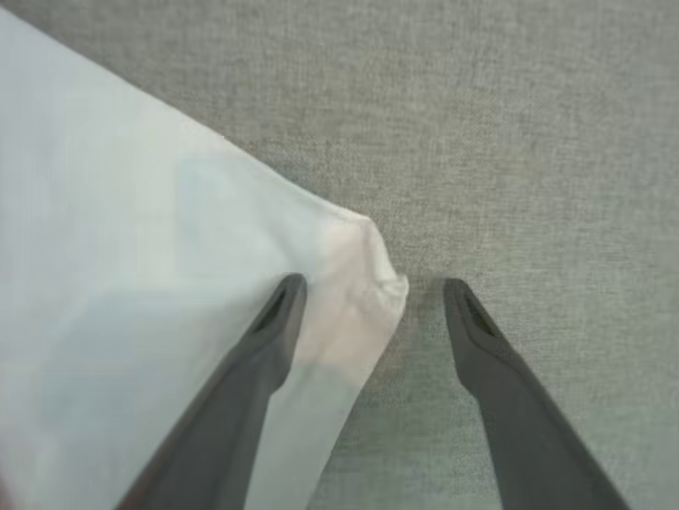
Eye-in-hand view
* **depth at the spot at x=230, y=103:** 0.082m
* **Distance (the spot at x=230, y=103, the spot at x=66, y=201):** 0.042m
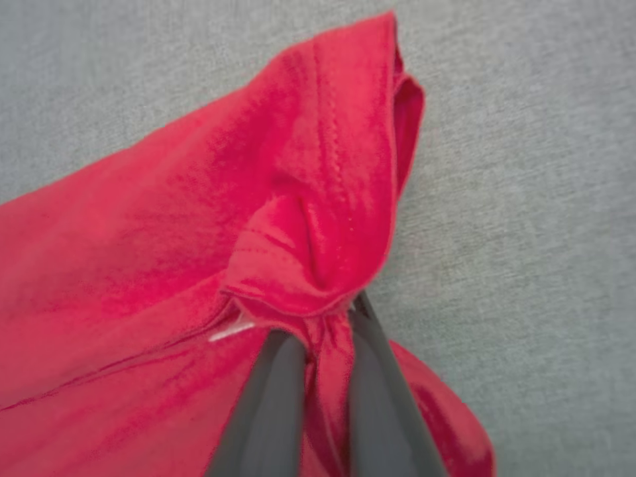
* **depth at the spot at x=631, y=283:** 0.096m
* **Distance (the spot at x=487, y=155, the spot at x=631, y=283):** 0.057m
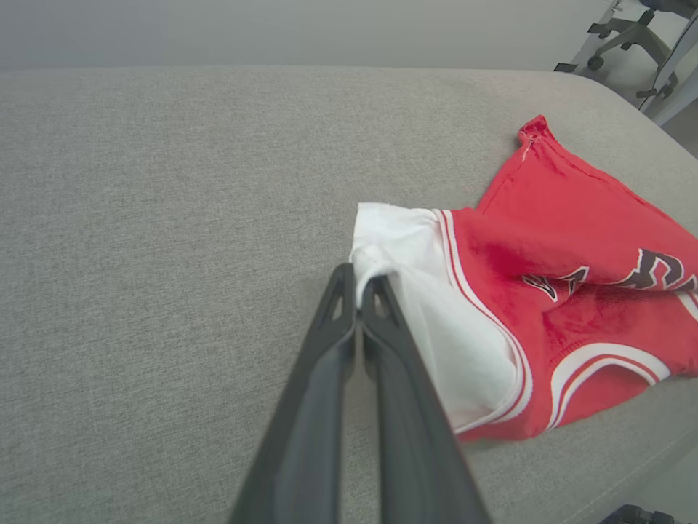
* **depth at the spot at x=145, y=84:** 0.312m
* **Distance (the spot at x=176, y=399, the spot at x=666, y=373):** 0.330m
